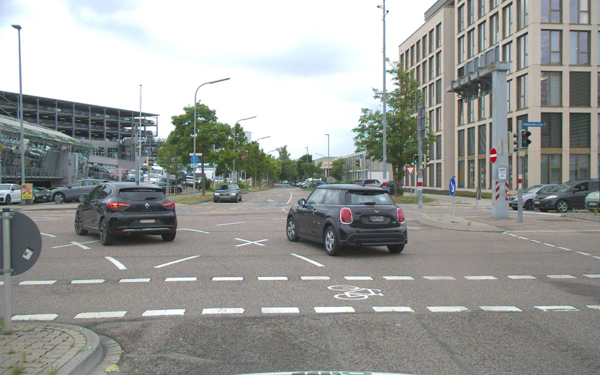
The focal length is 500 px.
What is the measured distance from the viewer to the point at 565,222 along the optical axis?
17.7 m

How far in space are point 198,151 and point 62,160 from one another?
34.6 meters

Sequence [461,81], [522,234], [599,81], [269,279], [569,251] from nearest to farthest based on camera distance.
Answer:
1. [269,279]
2. [569,251]
3. [522,234]
4. [461,81]
5. [599,81]

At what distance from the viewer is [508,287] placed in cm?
764

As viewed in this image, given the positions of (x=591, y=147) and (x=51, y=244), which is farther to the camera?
(x=591, y=147)

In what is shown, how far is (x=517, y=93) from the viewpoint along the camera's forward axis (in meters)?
47.5

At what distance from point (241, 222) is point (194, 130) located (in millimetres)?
24259

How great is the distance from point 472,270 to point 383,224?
192 centimetres

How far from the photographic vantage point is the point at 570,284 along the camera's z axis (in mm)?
7885

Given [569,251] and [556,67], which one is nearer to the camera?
[569,251]

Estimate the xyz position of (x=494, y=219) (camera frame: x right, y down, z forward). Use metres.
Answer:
(7.15, 1.25, 19.02)

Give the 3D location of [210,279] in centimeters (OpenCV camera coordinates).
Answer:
(-147, 141, 785)

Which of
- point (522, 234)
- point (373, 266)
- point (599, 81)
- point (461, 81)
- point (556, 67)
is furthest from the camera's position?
point (599, 81)

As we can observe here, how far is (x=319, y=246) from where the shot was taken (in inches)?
462

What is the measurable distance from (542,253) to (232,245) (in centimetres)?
688

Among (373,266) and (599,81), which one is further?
(599,81)

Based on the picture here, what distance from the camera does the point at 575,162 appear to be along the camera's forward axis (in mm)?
45846

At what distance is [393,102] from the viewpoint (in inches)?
1857

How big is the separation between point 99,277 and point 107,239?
11.6ft

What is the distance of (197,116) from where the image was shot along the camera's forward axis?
4308cm

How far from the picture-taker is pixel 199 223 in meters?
17.2

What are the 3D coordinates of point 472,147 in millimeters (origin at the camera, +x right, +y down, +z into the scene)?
(19029, -4012, 57333)

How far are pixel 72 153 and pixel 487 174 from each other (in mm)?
54215
